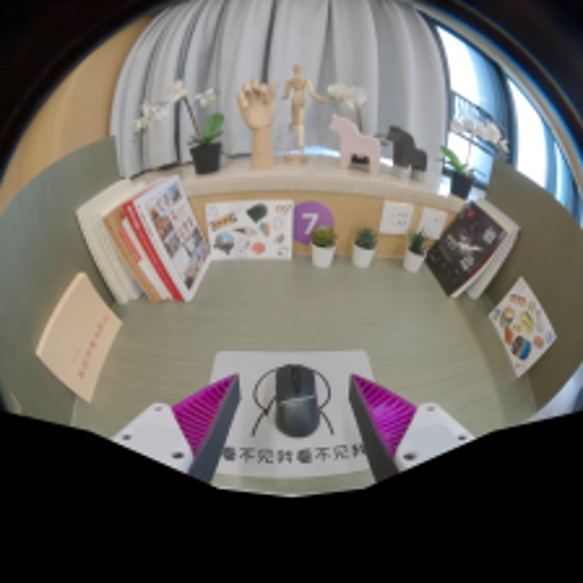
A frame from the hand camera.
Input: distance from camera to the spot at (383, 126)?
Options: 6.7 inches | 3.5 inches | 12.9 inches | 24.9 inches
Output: 24.9 inches
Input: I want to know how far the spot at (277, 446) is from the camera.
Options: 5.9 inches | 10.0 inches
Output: 10.0 inches
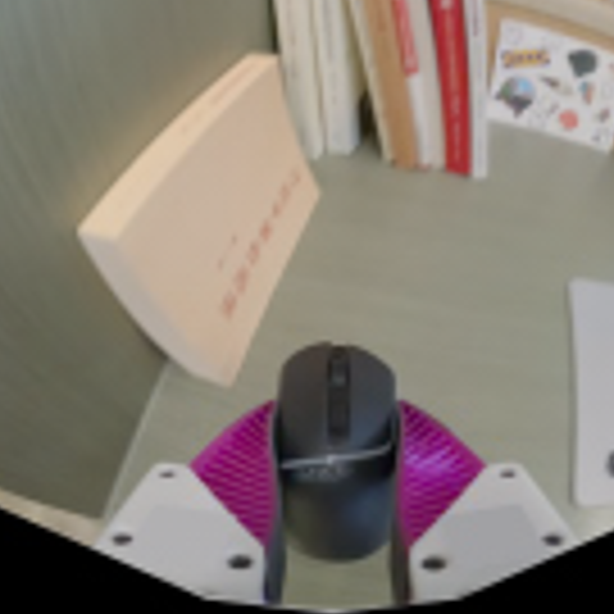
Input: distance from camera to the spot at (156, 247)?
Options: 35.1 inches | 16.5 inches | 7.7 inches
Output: 7.7 inches
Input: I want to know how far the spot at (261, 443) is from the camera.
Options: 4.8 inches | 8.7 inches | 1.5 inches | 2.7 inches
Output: 4.8 inches
